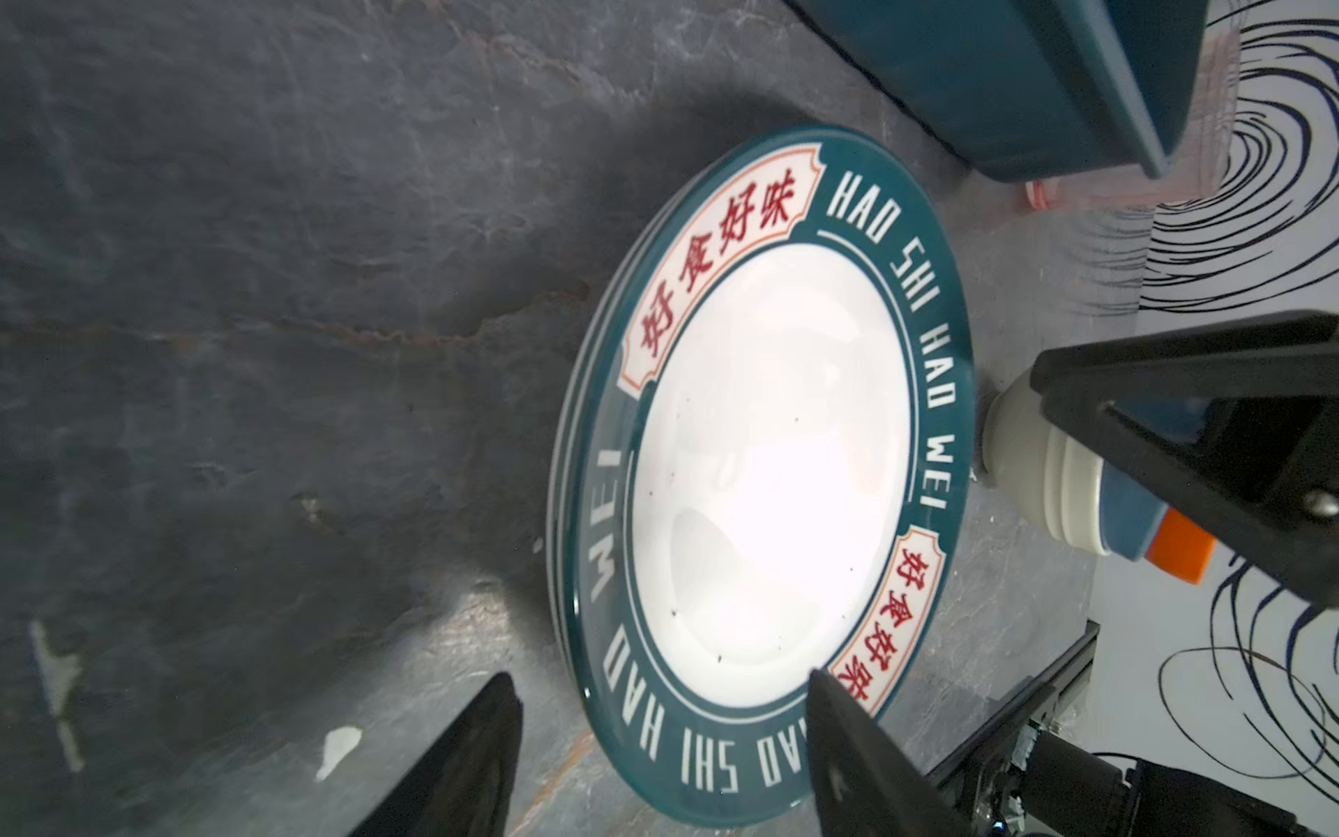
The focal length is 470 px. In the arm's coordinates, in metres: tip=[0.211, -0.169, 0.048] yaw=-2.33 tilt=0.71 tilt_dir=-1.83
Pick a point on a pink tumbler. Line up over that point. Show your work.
Pink tumbler: pixel (1050, 196)
Where the gripper would land: (614, 652)
Gap right in the picture ≈ 0.329 m
Gap up in the picture ≈ 0.153 m
Picture right, in the arm's axes = (cos(yaw), sin(yaw)) = (cos(-2.33), sin(-2.33)) = (-0.688, -0.725)
Picture up, in the arm's axes = (-sin(yaw), cos(yaw)) = (0.725, -0.688)
Move = gap right * picture right + gap up * picture up = 0.329 * (-0.688, -0.725) + 0.153 * (0.725, -0.688) = (-0.115, -0.344) m
Target = tip + move = (0.211, -0.169) + (-0.115, -0.344) = (0.096, -0.513) m
Distance to move = sqrt((-0.115)^2 + (-0.344)^2) = 0.363 m
Lined up to begin with (within 0.02 m)? 0.363 >= 0.02, so no
